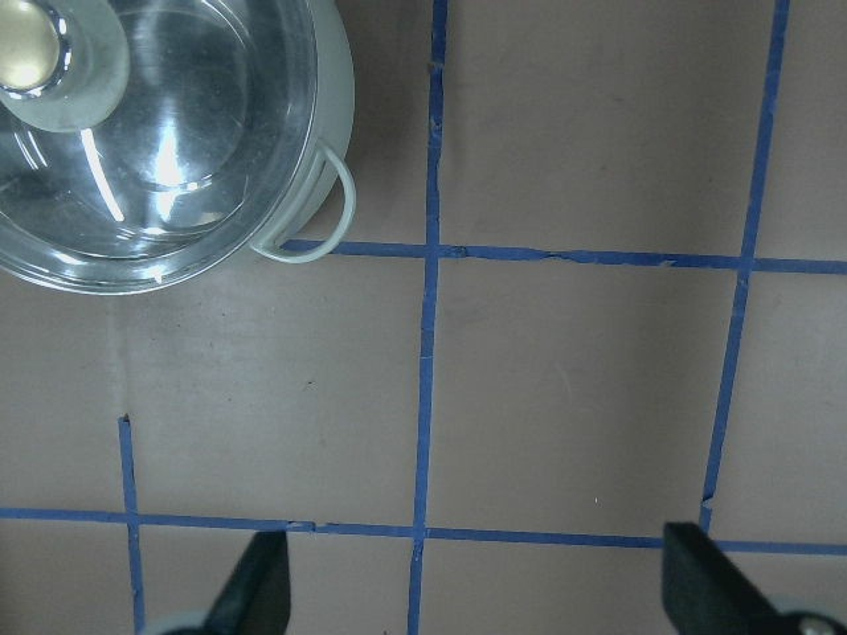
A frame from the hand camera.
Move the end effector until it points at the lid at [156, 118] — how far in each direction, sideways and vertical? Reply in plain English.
Needs 19cm to the left and 17cm up to point at the lid at [156, 118].
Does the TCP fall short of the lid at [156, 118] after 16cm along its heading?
yes
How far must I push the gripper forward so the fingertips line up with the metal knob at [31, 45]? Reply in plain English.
11cm along the approach axis.
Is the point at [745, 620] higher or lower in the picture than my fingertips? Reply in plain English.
In the picture, the point at [745, 620] appears lower than the fingertips.
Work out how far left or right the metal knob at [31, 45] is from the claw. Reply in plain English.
Roughly 18cm to the left for the metal knob at [31, 45].
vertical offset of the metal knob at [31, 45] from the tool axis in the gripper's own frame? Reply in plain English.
Moving 16cm up aligns it.
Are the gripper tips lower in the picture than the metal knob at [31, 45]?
Yes.
